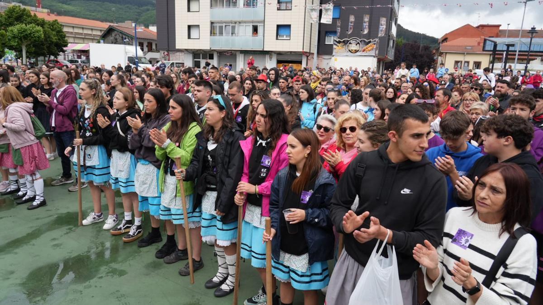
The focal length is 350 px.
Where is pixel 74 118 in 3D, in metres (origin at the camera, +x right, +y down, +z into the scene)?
(-3.74, -0.64, 6.57)

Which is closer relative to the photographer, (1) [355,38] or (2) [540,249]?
(2) [540,249]

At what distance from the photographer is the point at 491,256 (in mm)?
1957

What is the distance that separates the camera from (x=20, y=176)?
6.04 meters

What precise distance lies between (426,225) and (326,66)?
118 ft

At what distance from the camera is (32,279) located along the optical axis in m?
3.85

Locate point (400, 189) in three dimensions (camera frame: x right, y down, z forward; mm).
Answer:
(793, 226, 2135)

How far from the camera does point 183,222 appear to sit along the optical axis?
3.98m

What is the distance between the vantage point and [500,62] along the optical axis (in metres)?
55.3

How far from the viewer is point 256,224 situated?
3.19 meters

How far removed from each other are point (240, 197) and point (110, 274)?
6.63 ft

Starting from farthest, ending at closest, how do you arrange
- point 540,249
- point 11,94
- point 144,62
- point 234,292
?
point 144,62 → point 11,94 → point 234,292 → point 540,249

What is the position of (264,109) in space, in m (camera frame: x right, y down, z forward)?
(-0.07, -0.39, 3.15)

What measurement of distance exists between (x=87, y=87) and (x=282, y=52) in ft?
101

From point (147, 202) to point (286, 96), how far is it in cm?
241

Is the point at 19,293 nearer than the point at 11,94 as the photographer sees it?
Yes

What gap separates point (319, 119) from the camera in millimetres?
3859

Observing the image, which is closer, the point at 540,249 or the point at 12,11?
the point at 540,249

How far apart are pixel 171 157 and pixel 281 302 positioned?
6.07ft

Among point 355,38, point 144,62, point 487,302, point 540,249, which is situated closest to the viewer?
point 487,302

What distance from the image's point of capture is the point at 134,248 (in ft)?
14.9

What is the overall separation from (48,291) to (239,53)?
3359cm

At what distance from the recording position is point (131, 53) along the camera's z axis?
28828 millimetres
